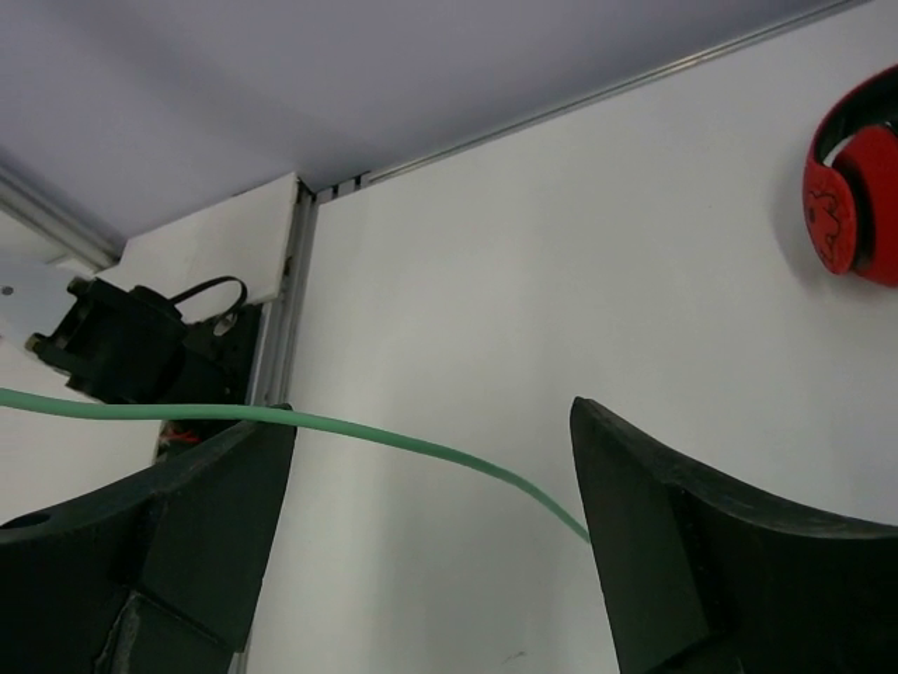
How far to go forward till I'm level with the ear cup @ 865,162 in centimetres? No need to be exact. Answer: Roughly 16 centimetres
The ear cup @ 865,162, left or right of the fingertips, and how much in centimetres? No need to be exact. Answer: 21 centimetres to the right
